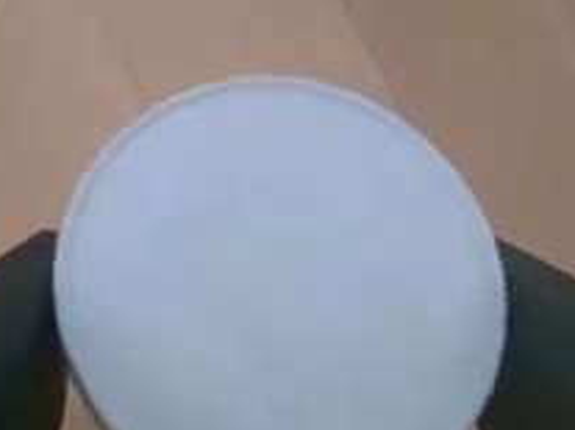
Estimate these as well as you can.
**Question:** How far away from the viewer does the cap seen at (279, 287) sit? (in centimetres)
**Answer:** It's roughly 9.2 centimetres from the lens.

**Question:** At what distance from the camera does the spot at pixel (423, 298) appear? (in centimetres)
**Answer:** 9.4 centimetres from the camera.

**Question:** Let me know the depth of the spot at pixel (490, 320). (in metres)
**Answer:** 0.094 metres.

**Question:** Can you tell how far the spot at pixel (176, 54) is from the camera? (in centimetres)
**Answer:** About 17.3 centimetres from the camera.

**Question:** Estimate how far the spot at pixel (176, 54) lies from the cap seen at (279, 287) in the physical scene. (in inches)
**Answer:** Best guess: 3.6 inches.

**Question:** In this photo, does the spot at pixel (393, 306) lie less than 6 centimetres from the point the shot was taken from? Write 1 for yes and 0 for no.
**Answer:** 0

